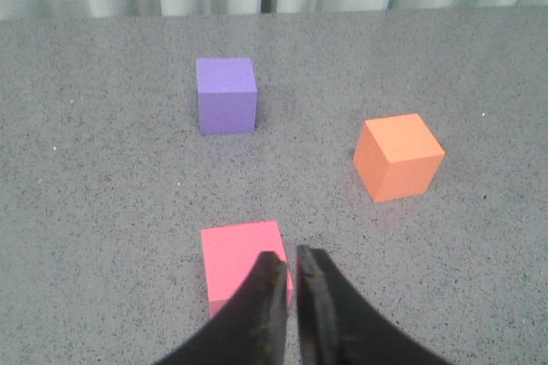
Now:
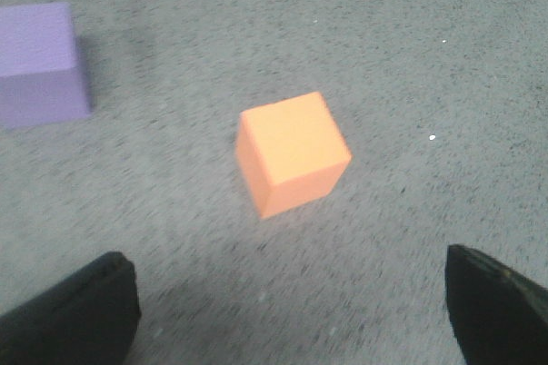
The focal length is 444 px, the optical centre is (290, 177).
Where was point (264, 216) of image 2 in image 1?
[375, 201]
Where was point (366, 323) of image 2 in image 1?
[460, 278]
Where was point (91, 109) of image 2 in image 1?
[255, 127]
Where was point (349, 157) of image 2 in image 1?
[443, 150]
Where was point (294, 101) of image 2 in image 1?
[402, 116]
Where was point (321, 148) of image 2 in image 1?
[422, 143]
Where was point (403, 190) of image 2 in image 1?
[485, 196]
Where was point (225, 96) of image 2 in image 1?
[344, 127]
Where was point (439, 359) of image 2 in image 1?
[524, 312]
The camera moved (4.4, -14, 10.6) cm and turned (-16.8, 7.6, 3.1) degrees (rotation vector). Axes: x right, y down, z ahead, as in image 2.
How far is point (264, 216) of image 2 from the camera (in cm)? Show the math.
In image 1: (375, 201)
Lens distortion: small
With the camera's turn undone = (375, 201) rotated by (16.8, -7.6, -3.1) degrees = (314, 66)
Parallax in y = 66 - 216 = -150 px
Pixels from centre = 66 - 177 = -111 px
Depth = (focal length · move down - pixels from centre · move ahead) / parallax = (444 · (-14) - (-111) · 10.6) / (-150) = (-6216 - (-1176.6)) / (-150) = -5039.4 / (-150) = 33.6 cm
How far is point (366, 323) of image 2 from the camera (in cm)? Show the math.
In image 1: (460, 278)
Lens distortion: small
With the camera's turn undone = (460, 278) rotated by (16.8, -7.6, -3.1) degrees = (394, 137)
Parallax in y = 137 - 323 = -186 px
Pixels from centre = 137 - 177 = -40 px
Depth = (focal length · move down - pixels from centre · move ahead) / parallax = (444 · (-14) - (-40) · 10.6) / (-186) = (-6216 - (-424)) / (-186) = -5792 / (-186) = 31.1 cm
